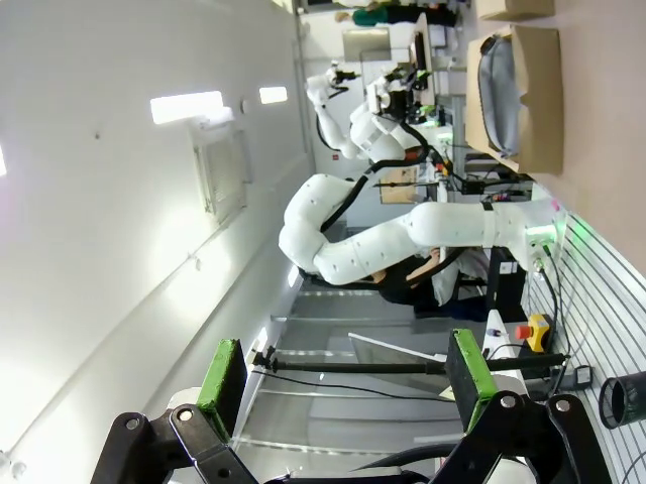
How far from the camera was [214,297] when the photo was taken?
114.92 inches

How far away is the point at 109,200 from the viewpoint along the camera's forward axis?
5.996 ft

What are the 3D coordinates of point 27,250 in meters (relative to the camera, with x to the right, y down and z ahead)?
(-1.339, 0.005, 1.292)

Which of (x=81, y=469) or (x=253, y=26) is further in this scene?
(x=253, y=26)

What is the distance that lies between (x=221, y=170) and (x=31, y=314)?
2082 millimetres

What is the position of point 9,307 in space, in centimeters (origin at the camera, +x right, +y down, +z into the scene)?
(-136.7, 25.1, 117.4)

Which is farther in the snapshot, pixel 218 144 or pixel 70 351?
pixel 218 144

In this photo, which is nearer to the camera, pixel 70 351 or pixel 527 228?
pixel 527 228

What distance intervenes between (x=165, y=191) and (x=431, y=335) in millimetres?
3097

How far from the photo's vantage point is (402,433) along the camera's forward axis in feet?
11.224

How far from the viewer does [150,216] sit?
86.17 inches

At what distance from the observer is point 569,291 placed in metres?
0.730

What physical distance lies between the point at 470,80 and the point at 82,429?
222.4 centimetres

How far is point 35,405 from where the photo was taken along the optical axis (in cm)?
122.8

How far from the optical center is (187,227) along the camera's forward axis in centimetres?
258.9

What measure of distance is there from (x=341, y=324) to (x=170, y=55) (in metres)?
3.287

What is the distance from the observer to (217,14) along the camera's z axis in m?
2.919
